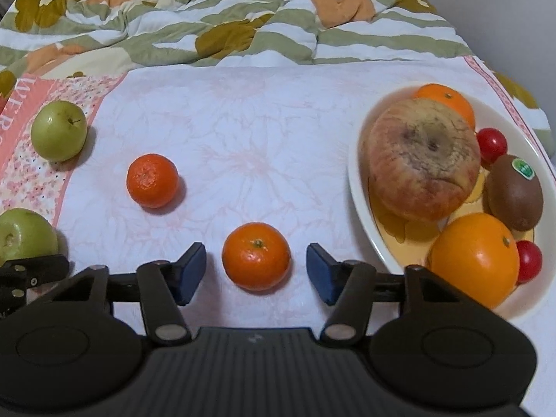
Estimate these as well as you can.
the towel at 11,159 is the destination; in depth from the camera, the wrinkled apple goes farther
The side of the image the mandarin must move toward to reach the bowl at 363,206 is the right.
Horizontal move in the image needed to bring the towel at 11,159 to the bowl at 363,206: right.
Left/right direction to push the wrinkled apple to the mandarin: left.
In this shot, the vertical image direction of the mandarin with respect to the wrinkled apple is down.
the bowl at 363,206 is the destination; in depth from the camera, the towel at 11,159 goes closer
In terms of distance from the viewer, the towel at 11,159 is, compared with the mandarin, farther.
